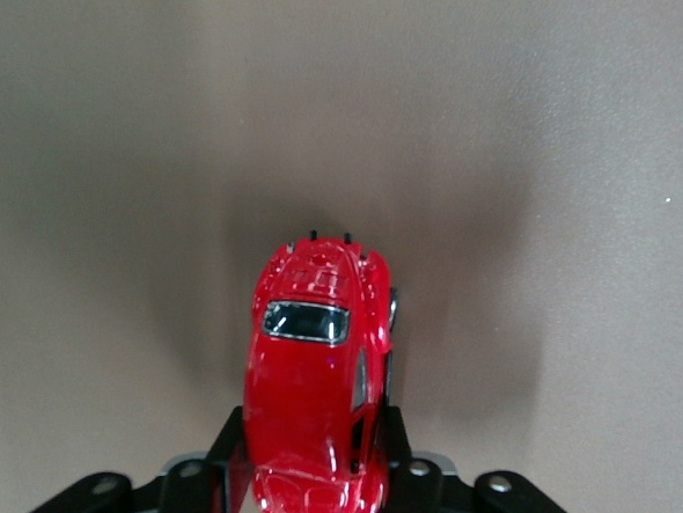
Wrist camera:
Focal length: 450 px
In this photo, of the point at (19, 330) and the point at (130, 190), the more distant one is the point at (19, 330).
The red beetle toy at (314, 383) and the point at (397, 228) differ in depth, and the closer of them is the red beetle toy at (314, 383).
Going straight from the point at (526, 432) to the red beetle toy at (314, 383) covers 7.7 cm.
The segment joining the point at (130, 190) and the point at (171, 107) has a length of 3.6 cm.
